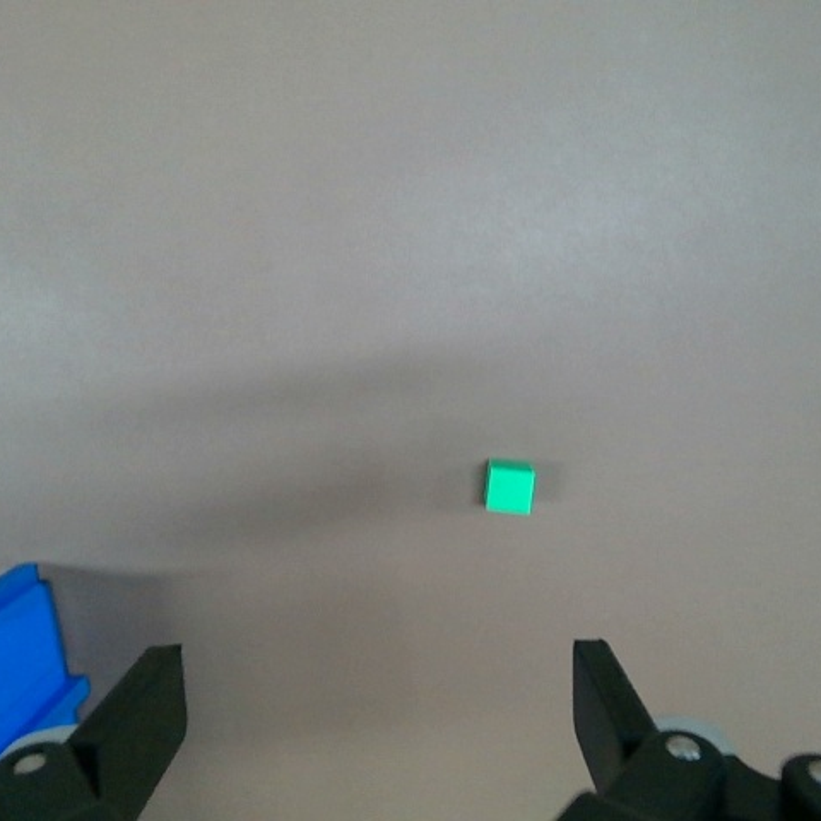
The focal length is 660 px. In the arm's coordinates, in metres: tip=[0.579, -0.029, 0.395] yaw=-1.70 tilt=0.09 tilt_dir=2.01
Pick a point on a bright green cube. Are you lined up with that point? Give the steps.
Bright green cube: pixel (508, 478)
Where the gripper would land: (442, 406)
Gap right in the image ~ 0.055 m
Gap up in the image ~ -0.056 m
Image right, in the arm's axes = (cos(yaw), sin(yaw)) = (cos(-1.70), sin(-1.70)) = (-0.129, -0.992)
Image up, in the arm's axes = (-sin(yaw), cos(yaw)) = (0.992, -0.129)
Move = gap right * image right + gap up * image up = 0.055 * (-0.129, -0.992) + (-0.056) * (0.992, -0.129) = (-0.063, -0.047) m
Goal = tip + move = (0.579, -0.029) + (-0.063, -0.047) = (0.516, -0.076) m
Distance to move = sqrt((-0.063)**2 + (-0.047)**2) = 0.079 m
Lined up (within 0.02 m)? 0.079 >= 0.02, so no
